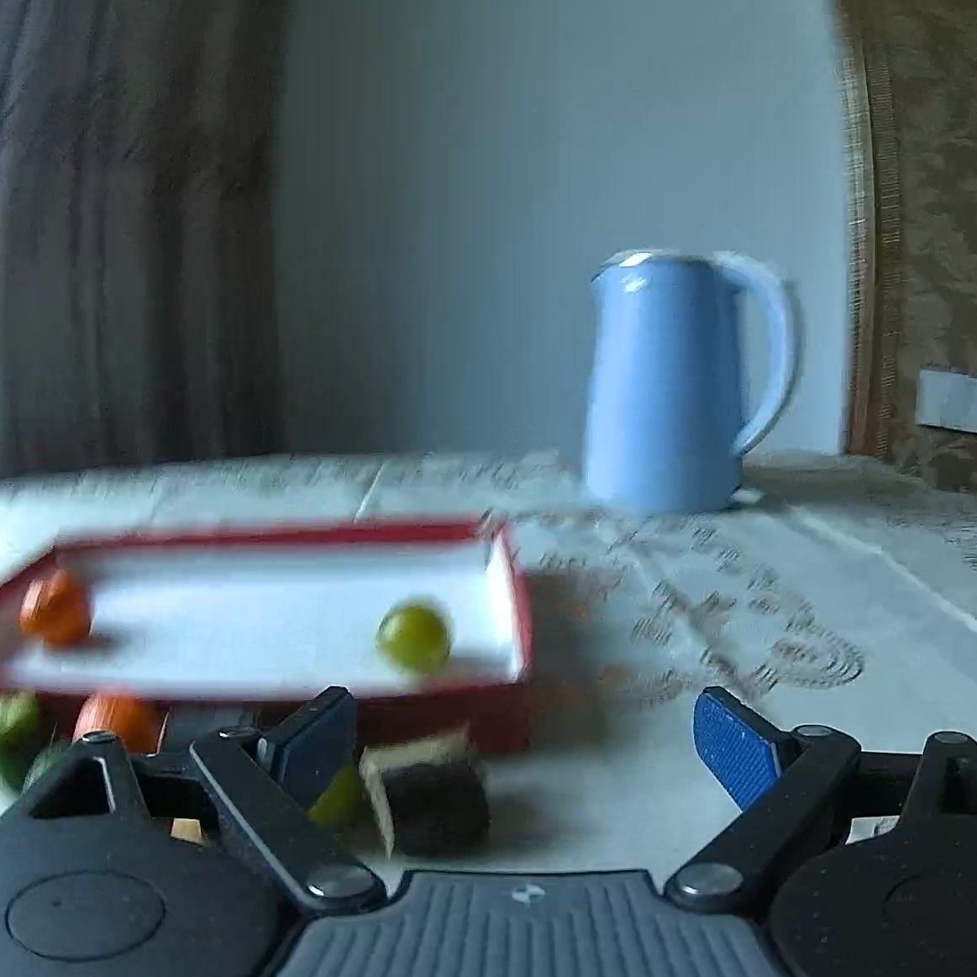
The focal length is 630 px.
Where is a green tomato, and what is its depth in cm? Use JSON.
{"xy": [412, 632], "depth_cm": 26.8}
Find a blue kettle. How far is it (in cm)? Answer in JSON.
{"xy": [669, 432], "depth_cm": 51.2}
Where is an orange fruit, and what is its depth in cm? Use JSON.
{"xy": [53, 614], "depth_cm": 26.3}
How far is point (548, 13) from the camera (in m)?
0.925
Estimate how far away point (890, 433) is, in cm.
87.0
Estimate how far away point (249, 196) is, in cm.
118.8
